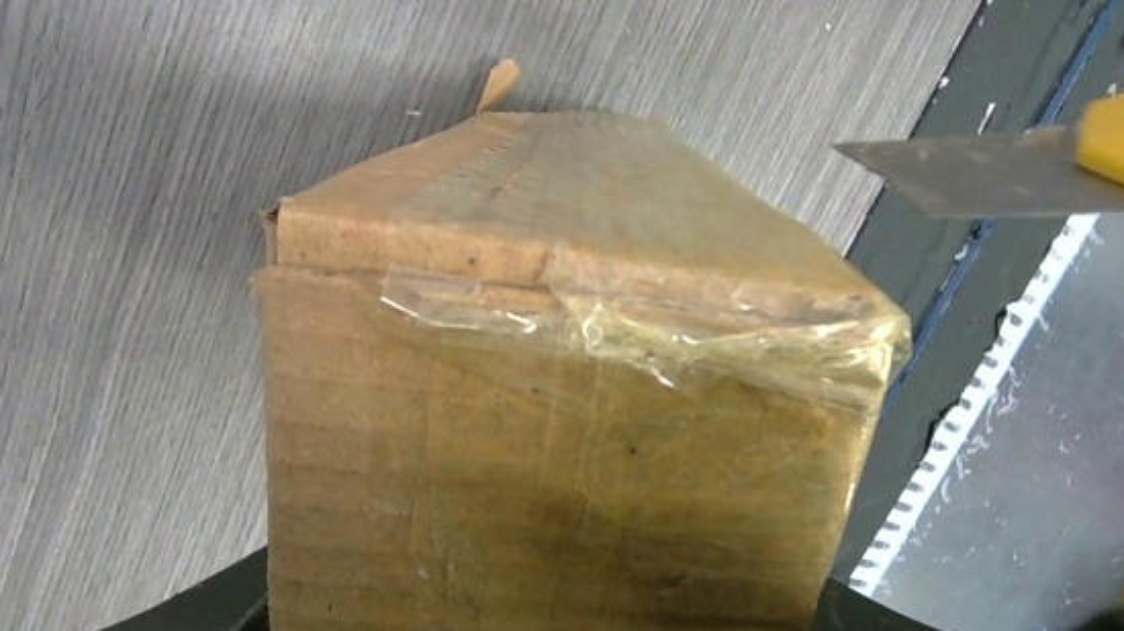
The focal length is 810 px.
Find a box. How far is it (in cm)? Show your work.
Position in the image: (540, 515)
Endpoints: (268, 471), (861, 471)
Size in the image = 861 - 268 = 593 px
True size ≈ 5.3 cm
Depth = focal length · true size / size in the image = 810 · 5.3 / 593 = 7.2 cm
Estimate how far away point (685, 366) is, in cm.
6.6
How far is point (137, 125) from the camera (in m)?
0.194
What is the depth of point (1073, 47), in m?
0.312
